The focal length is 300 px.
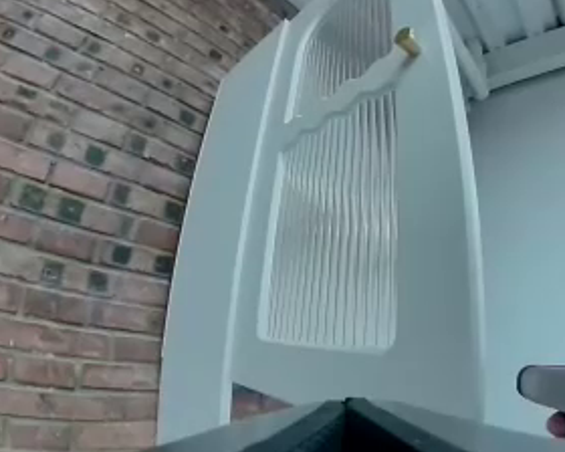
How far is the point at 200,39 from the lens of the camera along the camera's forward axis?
0.793 metres

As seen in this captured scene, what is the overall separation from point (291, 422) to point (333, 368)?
160mm

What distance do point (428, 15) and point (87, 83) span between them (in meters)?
0.660

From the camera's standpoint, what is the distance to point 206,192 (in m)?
0.556

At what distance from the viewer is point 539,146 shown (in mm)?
1170

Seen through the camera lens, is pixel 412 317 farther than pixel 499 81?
No

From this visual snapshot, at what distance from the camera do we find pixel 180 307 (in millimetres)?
509

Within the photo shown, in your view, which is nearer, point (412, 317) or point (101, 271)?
point (412, 317)

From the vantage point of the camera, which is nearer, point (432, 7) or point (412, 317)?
point (412, 317)

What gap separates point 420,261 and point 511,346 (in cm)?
132.8

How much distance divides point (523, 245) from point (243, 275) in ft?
4.474

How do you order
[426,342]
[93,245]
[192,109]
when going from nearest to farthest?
[426,342]
[93,245]
[192,109]

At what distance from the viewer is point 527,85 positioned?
128.0 centimetres

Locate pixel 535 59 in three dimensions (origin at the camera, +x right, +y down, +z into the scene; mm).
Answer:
(1288, -914, 1160)

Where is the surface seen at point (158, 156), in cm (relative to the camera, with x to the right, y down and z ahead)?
(-27.9, -15.5, 66.9)

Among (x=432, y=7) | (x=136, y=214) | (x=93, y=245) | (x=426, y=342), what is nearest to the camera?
(x=426, y=342)

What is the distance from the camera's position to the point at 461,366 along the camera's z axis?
0.484 feet

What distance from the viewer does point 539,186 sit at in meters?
1.131

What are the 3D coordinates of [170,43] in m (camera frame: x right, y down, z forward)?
(-0.302, -0.472, 0.730)

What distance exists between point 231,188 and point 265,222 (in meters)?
0.130

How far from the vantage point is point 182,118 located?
2.373 feet

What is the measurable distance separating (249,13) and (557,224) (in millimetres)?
1524

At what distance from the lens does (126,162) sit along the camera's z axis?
621mm
